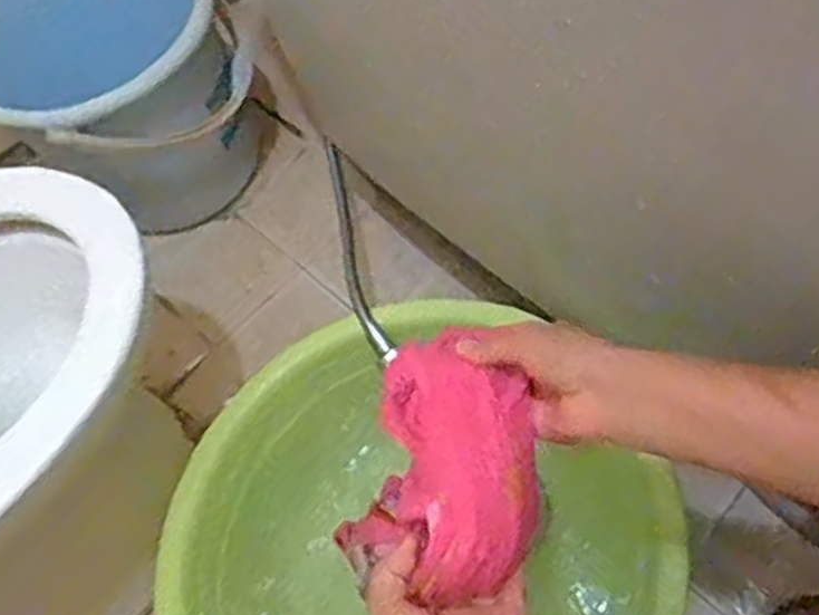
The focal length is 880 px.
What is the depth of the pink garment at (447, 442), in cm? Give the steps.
Endpoints: (449, 328), (449, 609)
Actual span ≈ 17.5 cm
Span in pixels = 609 − 328 = 281 px
Distance = focal length × actual span / span in pixels = 880 × 17.5 / 281 = 54.8 cm
